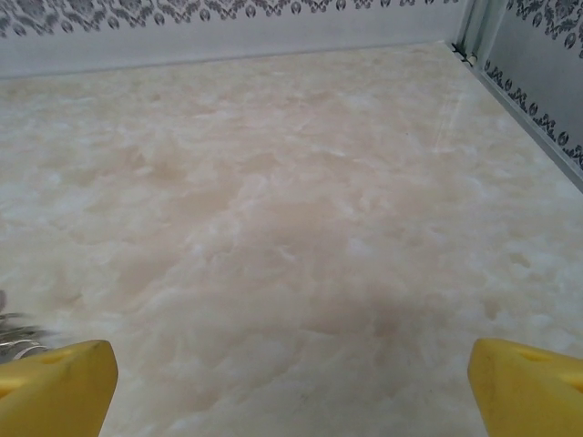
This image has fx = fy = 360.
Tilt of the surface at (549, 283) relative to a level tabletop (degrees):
0
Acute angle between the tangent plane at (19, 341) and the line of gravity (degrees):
89
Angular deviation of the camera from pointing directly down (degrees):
42
